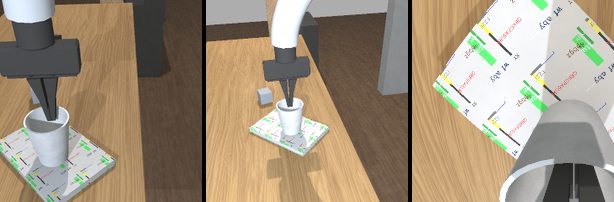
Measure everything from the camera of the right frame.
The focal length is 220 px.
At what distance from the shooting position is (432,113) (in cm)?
23.0

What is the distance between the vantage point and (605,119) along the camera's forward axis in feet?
0.563

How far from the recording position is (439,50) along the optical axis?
7.79 inches

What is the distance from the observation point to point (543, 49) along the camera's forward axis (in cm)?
16.1

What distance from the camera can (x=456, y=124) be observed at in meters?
0.227

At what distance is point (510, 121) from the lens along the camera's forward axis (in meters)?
0.194
